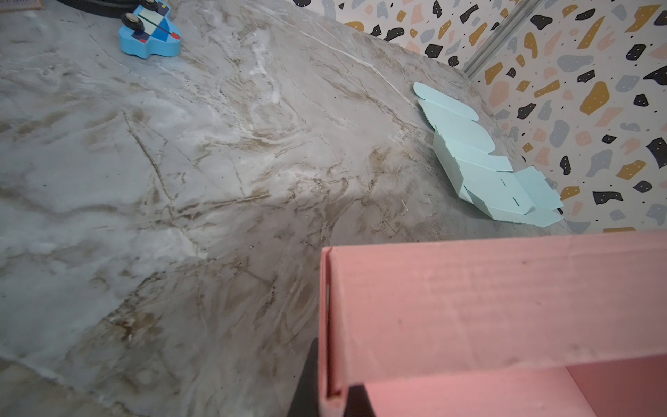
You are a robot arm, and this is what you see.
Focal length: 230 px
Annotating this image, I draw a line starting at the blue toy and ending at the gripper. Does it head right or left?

Right

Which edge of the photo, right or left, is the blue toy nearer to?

Left

